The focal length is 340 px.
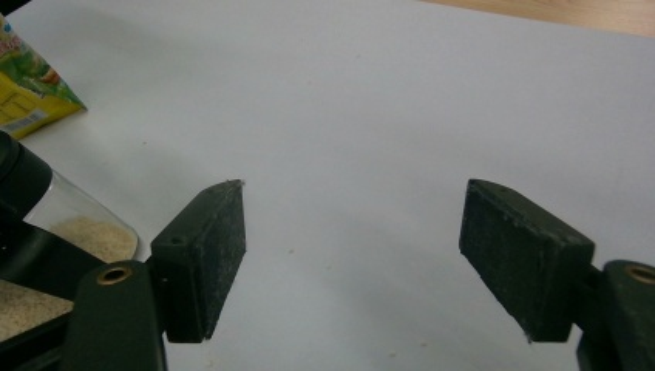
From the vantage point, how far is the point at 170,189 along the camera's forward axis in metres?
0.210

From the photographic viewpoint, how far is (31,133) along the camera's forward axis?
0.912 feet

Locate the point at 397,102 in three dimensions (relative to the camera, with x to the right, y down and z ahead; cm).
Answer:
(4.5, -5.3, 21.2)

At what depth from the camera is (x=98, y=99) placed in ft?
0.947

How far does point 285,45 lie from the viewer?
0.908ft

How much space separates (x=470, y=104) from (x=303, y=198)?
0.375 ft

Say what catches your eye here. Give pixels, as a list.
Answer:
- jar (73, 232)

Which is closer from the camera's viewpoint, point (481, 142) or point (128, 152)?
point (481, 142)

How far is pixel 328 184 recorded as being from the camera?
18.7cm

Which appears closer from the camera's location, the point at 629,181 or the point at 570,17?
the point at 629,181

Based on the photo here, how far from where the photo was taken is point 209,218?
7.7cm

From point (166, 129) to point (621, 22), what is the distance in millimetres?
315

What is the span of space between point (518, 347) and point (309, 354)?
0.081 meters

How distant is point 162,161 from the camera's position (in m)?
0.226

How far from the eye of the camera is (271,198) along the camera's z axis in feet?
0.622

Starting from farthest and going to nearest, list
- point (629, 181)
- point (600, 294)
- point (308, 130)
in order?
point (308, 130), point (629, 181), point (600, 294)

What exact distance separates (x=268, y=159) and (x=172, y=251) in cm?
14.4

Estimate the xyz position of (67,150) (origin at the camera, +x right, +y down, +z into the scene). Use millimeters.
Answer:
(-198, -27, 255)
